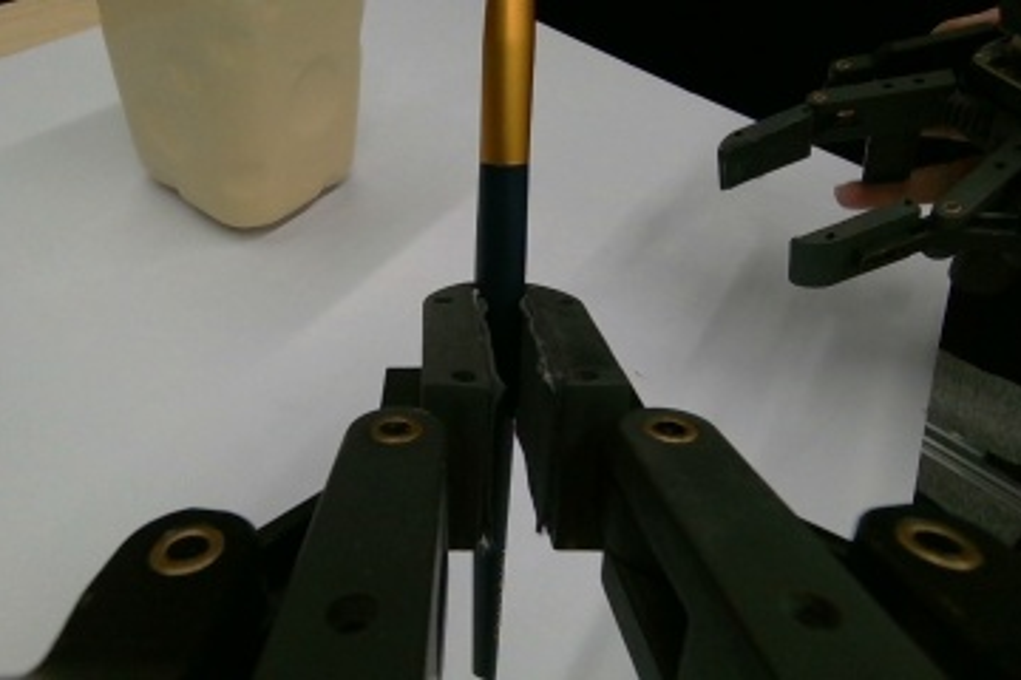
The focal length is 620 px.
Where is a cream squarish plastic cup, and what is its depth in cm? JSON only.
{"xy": [236, 69], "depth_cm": 22.0}
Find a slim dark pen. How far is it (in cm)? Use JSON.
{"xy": [506, 89], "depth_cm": 8.5}
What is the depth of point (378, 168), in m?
0.34
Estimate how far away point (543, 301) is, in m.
0.10
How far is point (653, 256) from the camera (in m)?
0.33
